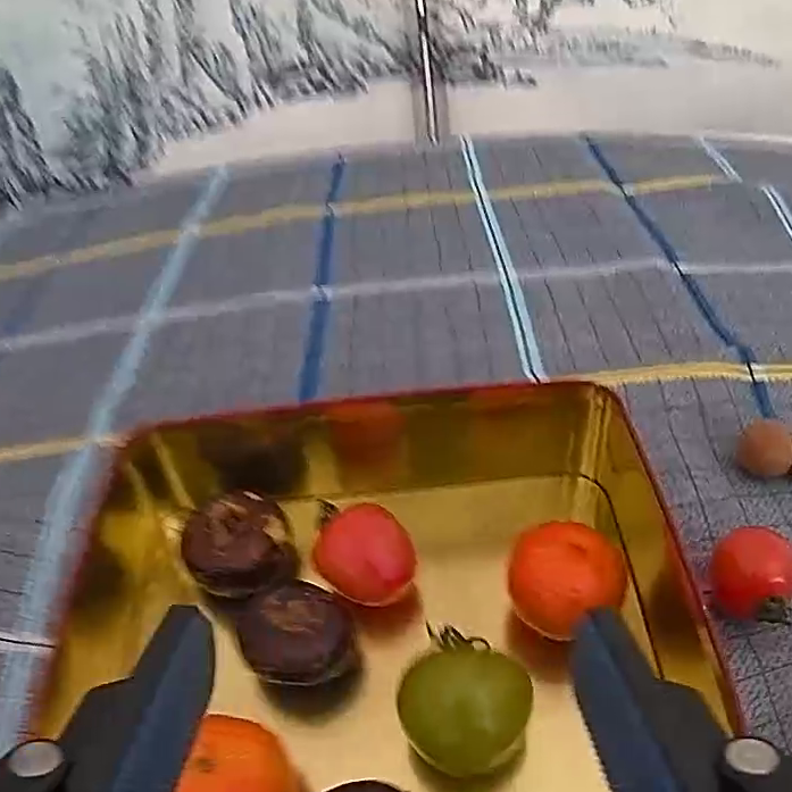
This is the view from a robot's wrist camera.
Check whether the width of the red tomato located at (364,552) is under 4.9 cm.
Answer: Yep.
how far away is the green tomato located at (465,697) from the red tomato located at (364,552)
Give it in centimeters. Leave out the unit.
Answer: 6.3
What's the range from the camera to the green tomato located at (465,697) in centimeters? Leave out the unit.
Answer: 17.6
